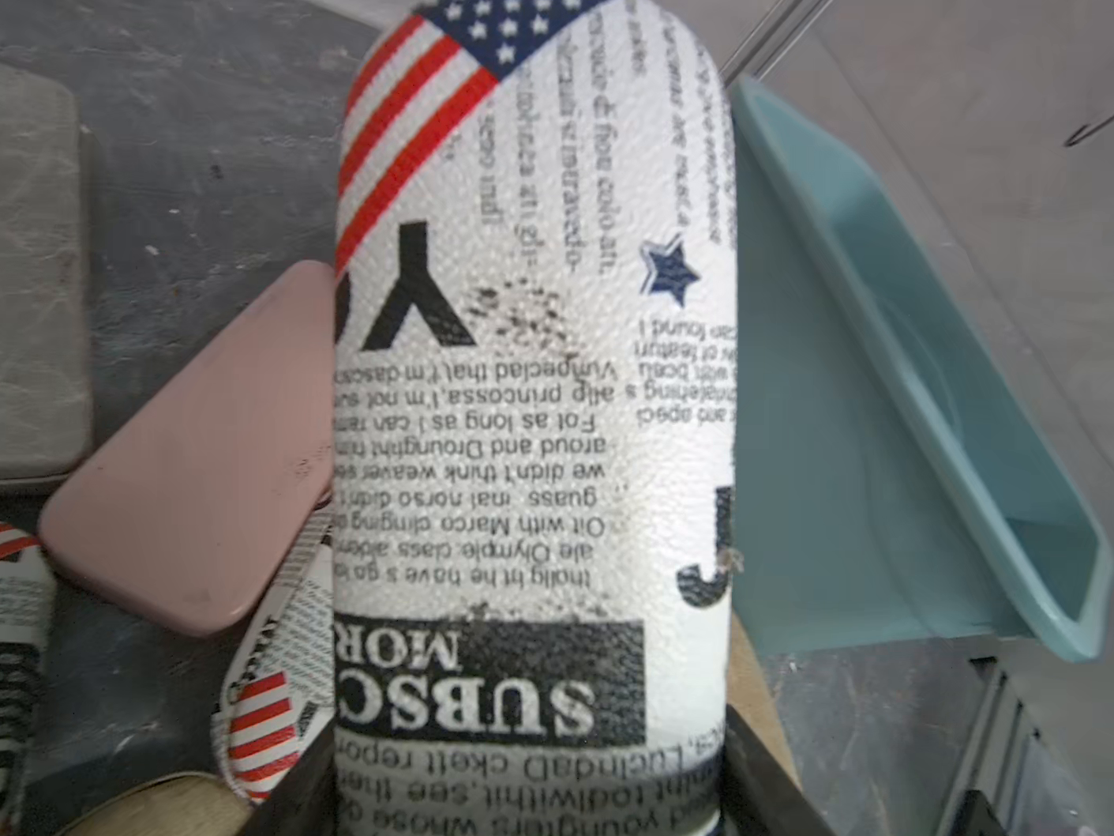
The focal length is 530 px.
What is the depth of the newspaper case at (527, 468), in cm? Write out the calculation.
True size ≈ 5.2 cm
Edge pixels: (334, 468), (734, 468)
Apparent size = 734 - 334 = 400 px
Depth = focal length × true size / apparent size = 530 × 5.2 / 400 = 6.9 cm
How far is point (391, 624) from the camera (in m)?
0.063
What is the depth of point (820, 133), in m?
0.390
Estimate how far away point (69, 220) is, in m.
0.203
